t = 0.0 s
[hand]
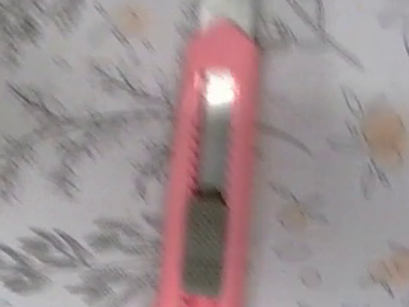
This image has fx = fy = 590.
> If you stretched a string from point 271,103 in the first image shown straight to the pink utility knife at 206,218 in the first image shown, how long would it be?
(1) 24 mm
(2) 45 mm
2
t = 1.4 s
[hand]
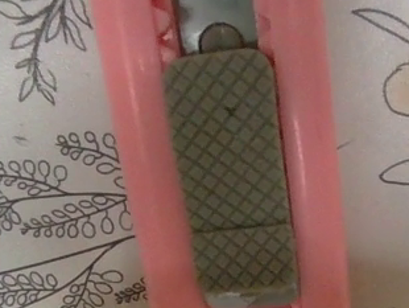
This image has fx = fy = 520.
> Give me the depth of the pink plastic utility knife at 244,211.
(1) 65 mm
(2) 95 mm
1
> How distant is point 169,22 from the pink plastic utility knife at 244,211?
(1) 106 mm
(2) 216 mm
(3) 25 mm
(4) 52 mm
3
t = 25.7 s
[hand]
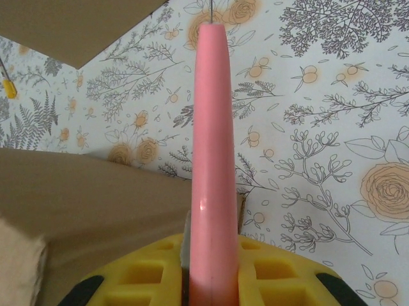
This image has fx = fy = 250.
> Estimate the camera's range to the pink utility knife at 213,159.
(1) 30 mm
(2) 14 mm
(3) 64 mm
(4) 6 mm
3
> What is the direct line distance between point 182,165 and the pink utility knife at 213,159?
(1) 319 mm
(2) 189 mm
2
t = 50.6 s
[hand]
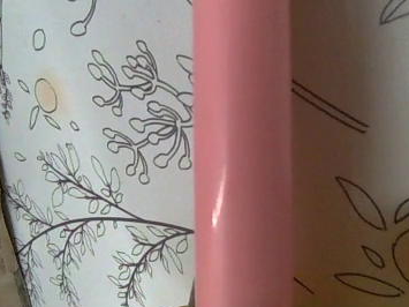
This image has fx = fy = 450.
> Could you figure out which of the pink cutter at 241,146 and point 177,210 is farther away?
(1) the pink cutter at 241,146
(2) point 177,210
2
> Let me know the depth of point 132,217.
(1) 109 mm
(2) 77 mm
1
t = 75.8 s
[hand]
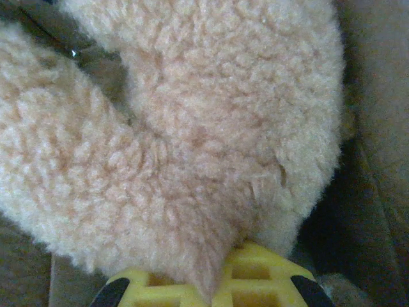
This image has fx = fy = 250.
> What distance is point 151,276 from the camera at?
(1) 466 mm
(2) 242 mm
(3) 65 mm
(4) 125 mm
3
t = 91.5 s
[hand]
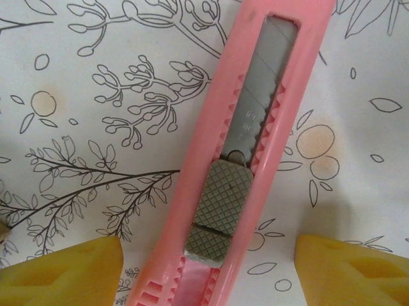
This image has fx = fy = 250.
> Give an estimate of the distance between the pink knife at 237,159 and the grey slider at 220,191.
12 mm
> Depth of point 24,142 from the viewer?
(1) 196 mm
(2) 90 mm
2
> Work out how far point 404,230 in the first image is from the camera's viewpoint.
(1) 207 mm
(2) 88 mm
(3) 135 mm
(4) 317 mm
1
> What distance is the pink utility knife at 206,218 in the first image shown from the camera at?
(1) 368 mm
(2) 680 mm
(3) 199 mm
3
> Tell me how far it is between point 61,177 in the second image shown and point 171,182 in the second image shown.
22 mm
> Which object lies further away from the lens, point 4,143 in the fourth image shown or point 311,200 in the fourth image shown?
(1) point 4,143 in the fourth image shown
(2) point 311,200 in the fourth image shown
1
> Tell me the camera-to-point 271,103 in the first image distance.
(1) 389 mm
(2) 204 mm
2
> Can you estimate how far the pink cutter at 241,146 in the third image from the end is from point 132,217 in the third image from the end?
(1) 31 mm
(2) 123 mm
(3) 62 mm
3
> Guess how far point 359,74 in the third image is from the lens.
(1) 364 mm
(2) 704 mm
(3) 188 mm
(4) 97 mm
3
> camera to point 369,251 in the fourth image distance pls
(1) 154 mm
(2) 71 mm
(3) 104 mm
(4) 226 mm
2
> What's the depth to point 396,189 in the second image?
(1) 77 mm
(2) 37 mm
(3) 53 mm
1
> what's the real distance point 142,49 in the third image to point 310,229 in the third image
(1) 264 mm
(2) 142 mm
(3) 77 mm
1
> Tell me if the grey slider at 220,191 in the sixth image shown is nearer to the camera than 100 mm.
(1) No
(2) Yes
2
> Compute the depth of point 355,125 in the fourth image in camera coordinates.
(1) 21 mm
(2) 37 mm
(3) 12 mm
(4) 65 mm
4
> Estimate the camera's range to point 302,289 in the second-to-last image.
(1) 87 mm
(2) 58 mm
2
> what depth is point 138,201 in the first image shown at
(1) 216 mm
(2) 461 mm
1
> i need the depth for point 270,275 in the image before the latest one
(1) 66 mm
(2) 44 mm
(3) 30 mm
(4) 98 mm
1
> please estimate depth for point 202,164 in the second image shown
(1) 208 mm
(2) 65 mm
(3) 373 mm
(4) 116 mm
2
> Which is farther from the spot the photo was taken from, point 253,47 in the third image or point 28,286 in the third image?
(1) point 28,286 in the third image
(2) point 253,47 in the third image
2
